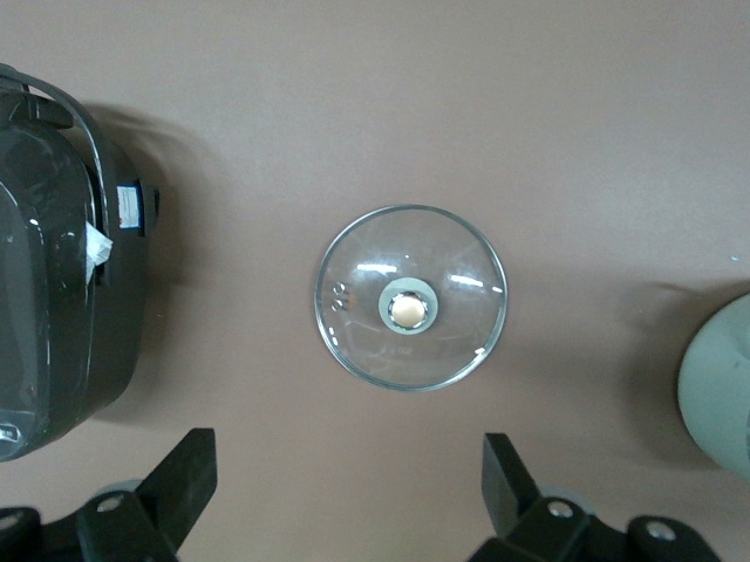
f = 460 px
Q: Width across the lid at (413, 292), please.
1: 5.9 inches
2: 9.5 inches
A: 2
Q: depth from camera for the lid at (413, 292)
1: 29.3 inches
2: 20.8 inches
A: 2
